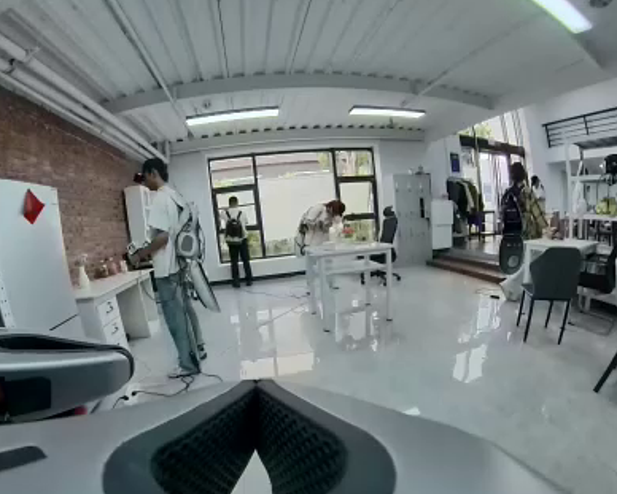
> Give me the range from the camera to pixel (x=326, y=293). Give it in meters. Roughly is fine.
2.3
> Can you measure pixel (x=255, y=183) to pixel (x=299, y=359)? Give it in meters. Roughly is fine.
3.8
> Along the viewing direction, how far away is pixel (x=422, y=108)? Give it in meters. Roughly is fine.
4.0
